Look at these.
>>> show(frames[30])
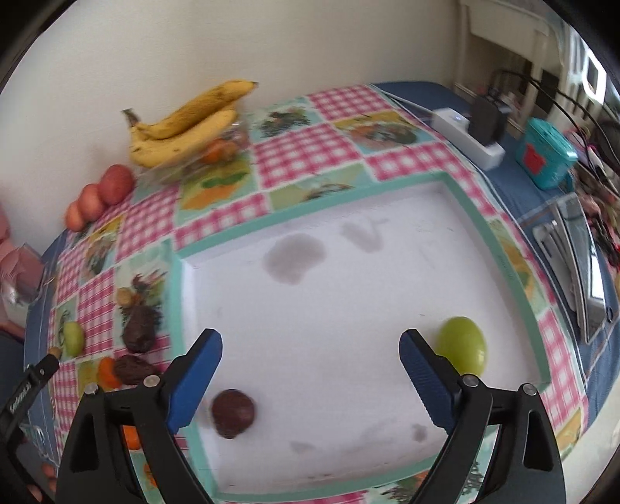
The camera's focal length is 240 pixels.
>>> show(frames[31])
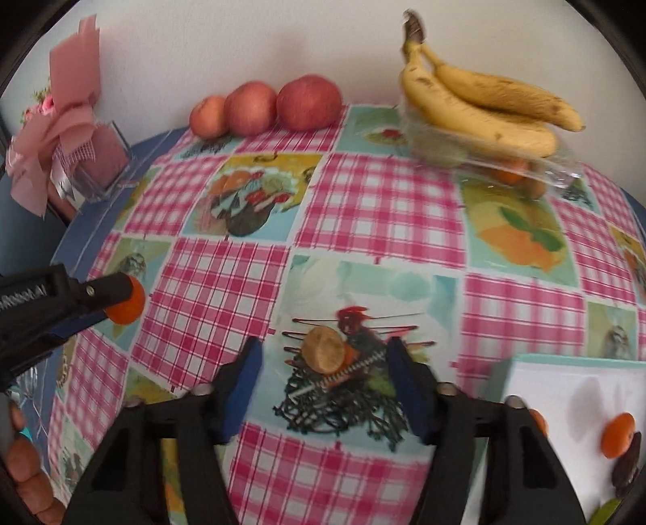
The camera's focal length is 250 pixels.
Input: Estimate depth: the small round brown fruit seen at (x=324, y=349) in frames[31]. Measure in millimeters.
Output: 127
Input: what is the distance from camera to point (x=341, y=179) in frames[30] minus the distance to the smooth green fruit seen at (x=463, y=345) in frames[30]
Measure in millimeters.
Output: 121
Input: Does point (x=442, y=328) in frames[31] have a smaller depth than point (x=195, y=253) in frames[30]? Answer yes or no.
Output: yes
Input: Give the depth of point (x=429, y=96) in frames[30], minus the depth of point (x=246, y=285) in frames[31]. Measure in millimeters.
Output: 163
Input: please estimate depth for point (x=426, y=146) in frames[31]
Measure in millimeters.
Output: 172
